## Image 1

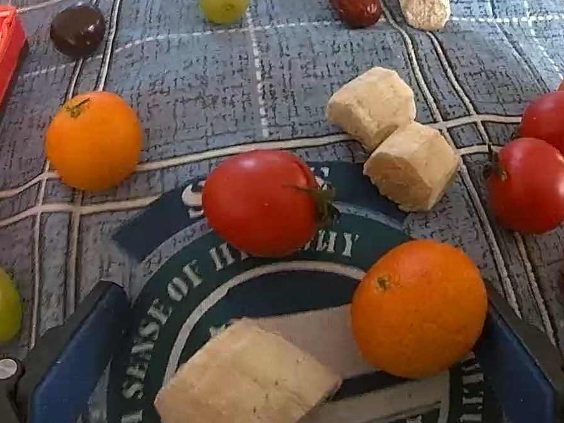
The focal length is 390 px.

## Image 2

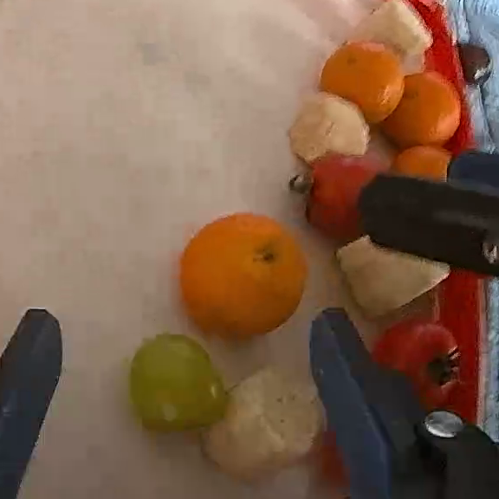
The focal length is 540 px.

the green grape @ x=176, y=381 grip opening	1.0 inches
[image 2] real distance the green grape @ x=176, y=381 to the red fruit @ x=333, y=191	3.4 inches
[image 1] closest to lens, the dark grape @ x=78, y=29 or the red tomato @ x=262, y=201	The red tomato
